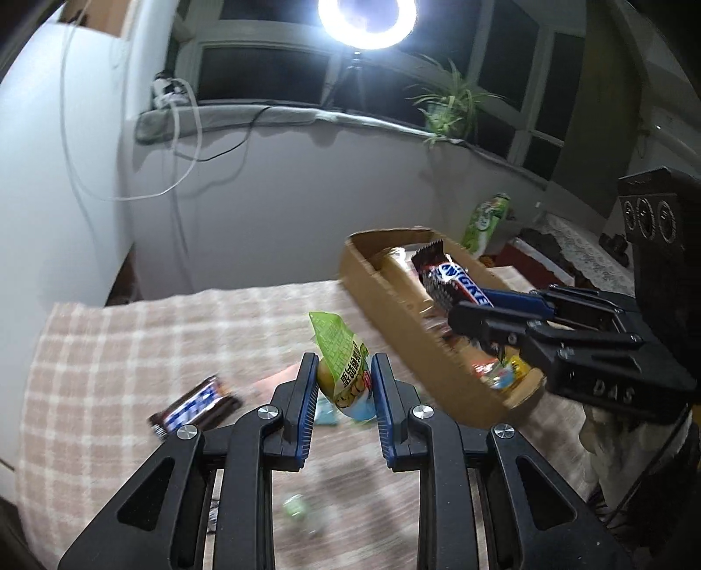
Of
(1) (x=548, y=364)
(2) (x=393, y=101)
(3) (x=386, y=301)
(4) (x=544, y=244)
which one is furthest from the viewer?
(4) (x=544, y=244)

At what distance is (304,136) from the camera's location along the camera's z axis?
1.786ft

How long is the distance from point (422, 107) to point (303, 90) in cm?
57.8

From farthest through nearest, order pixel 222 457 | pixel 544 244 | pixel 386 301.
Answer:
pixel 544 244, pixel 386 301, pixel 222 457

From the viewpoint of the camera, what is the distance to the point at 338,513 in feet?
0.456

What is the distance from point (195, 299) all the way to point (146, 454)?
0.175m

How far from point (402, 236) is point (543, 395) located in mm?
281

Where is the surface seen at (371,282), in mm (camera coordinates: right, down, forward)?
(25, -9, 266)

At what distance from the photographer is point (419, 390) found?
0.236m

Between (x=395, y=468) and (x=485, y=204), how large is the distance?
98.4cm

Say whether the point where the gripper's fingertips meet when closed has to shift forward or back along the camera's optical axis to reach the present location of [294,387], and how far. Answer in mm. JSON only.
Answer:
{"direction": "back", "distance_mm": 33}

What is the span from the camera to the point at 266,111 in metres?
0.472

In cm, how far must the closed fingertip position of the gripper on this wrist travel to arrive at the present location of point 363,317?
17.1

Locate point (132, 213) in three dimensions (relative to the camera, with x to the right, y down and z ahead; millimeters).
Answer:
(-519, -190, 483)

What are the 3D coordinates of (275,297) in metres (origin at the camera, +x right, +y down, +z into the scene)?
(-0.079, 0.007, 0.297)

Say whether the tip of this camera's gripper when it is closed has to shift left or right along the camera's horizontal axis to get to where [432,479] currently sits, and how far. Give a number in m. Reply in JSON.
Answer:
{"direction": "right", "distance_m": 0.022}

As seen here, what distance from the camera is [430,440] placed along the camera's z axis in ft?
0.227

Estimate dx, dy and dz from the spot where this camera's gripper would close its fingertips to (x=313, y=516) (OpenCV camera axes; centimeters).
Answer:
(-2.2, 11.7, 0.4)

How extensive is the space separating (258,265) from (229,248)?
0.324ft

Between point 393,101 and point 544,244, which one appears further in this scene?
point 544,244

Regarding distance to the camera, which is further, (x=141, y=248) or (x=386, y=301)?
(x=141, y=248)

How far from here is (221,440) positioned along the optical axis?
67 mm

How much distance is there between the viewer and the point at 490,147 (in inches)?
62.02

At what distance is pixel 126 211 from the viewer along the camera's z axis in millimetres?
460

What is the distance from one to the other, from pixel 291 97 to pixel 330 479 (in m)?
1.259

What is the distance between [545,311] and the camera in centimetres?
11.5

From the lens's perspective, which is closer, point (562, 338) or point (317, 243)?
point (562, 338)
